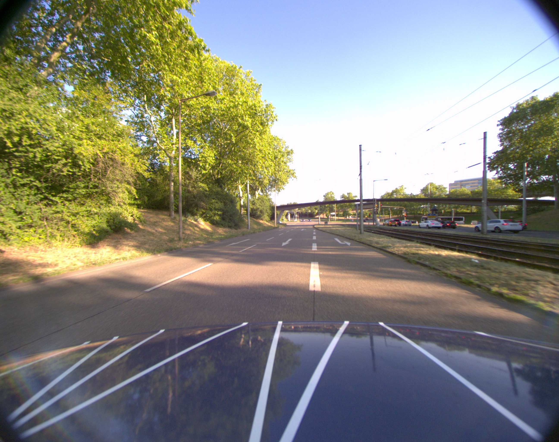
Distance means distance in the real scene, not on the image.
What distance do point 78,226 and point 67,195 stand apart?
2265mm

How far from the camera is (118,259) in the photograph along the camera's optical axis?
28.6ft

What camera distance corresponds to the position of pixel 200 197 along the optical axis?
23331mm

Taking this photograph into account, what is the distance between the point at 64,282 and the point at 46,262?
8.10 ft

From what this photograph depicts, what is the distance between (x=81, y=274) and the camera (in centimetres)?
667

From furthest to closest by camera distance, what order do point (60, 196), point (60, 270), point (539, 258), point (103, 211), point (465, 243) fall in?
1. point (465, 243)
2. point (103, 211)
3. point (60, 196)
4. point (539, 258)
5. point (60, 270)

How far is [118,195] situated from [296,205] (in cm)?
4858

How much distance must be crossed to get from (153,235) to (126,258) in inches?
219

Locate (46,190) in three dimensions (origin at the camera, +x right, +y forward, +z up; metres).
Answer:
(-10.37, 8.70, 1.46)

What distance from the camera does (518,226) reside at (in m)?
19.4

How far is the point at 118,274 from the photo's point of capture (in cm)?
689

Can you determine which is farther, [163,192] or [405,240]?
[163,192]

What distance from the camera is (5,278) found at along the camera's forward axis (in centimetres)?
583

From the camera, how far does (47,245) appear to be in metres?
8.35

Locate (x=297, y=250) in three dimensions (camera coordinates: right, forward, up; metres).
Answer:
(0.99, 11.34, -1.58)

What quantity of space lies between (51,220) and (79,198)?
162 centimetres

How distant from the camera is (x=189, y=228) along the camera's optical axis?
61.7 feet

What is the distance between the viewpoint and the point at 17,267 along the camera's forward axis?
21.8 ft

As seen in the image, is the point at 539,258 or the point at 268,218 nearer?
the point at 539,258

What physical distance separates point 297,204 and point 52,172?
166 feet

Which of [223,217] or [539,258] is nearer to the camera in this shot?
[539,258]

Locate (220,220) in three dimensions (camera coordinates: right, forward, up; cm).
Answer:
(-757, 2458, 37)

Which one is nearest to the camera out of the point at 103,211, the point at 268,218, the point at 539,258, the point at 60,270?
the point at 60,270
